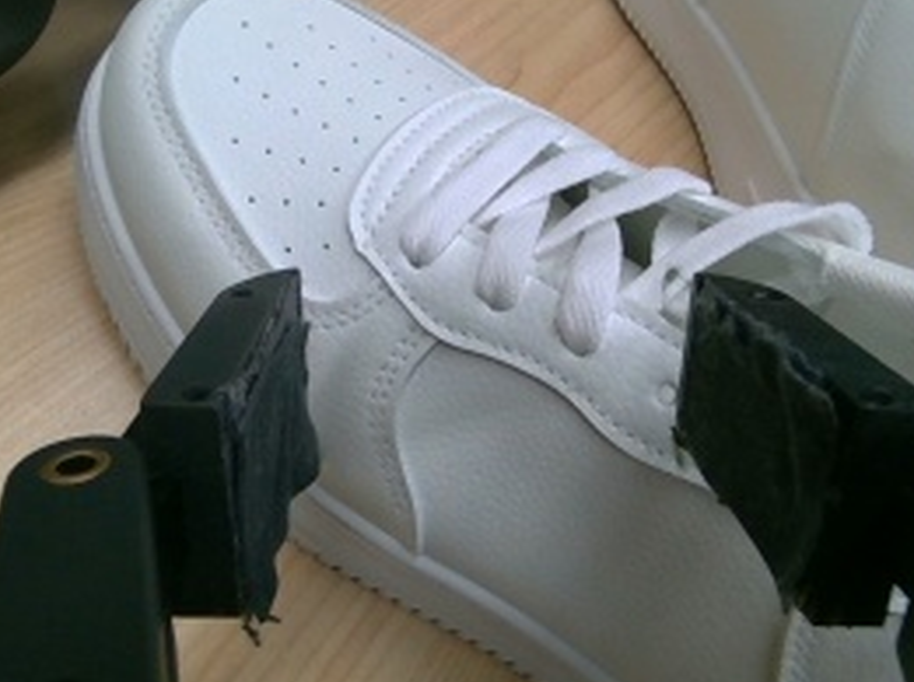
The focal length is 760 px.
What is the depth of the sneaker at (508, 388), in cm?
15.9
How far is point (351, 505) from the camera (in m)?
0.151
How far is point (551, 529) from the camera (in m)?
0.138
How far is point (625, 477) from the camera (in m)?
0.128
